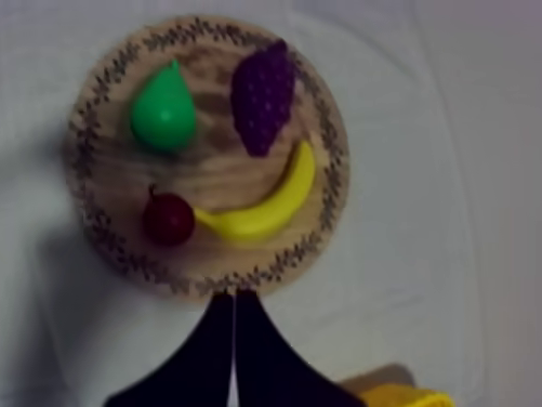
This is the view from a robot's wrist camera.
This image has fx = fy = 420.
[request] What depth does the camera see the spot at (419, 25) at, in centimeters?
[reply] 56 centimeters.
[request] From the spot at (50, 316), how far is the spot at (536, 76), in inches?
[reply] 25 inches.
